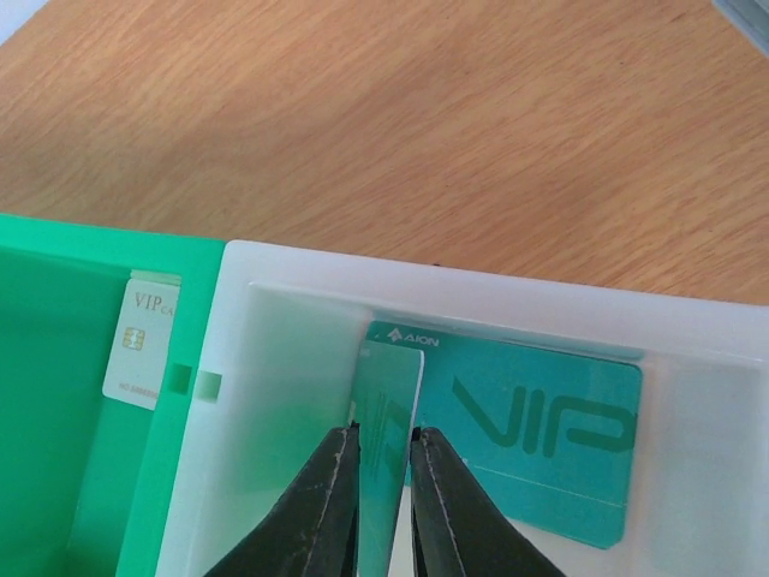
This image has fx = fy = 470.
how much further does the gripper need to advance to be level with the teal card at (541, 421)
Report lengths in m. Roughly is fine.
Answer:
0.04
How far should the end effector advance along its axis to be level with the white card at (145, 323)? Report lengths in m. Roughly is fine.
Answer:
0.11
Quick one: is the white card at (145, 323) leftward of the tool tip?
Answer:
Yes.
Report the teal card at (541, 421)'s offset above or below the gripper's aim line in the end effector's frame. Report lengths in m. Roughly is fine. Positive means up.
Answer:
-0.03
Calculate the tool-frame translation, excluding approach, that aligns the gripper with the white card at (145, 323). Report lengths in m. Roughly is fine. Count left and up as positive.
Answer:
(0.11, -0.03)
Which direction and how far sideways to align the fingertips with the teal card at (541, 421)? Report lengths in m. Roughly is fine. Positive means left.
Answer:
-0.05
